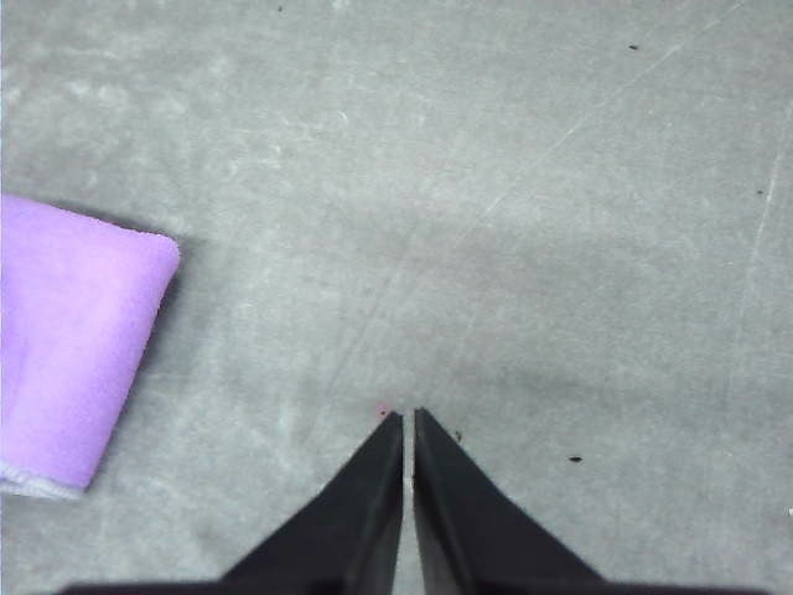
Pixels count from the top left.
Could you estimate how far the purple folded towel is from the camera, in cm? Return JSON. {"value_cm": 26.2}
